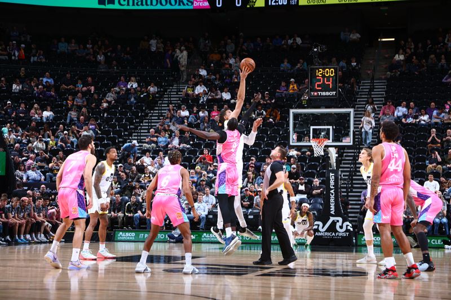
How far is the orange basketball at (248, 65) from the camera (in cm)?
1064.1
